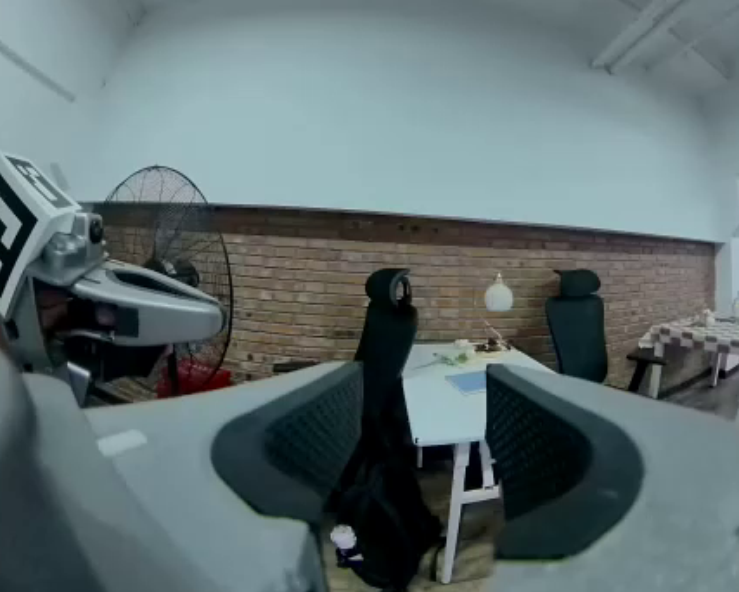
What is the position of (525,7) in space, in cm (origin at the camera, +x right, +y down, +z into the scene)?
(102.3, -203.2, 93.7)

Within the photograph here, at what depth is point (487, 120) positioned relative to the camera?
1142 millimetres

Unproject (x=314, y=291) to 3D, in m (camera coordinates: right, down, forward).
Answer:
(-0.298, -0.020, 1.445)

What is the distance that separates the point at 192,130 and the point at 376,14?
4.383ft

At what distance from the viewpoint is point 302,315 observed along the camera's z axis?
4.799ft

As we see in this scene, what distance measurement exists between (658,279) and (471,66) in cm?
212.5

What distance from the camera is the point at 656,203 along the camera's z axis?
1.11 meters

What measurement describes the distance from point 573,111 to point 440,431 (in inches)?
76.36

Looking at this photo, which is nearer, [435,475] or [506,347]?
[506,347]

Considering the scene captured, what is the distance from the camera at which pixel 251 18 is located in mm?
1111

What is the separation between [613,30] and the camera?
0.78 metres

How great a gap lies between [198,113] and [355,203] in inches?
44.46

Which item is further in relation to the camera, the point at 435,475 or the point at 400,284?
the point at 435,475

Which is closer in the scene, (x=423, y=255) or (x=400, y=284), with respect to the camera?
(x=400, y=284)

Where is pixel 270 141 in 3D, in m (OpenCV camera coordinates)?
(-0.553, -0.781, 1.222)

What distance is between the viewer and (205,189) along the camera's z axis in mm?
1273

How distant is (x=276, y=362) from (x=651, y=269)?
8.737 ft

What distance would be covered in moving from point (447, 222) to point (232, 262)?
123.3 cm

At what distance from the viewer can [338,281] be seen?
143.0cm

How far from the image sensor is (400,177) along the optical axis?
3.982ft

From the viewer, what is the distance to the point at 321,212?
4.580 feet
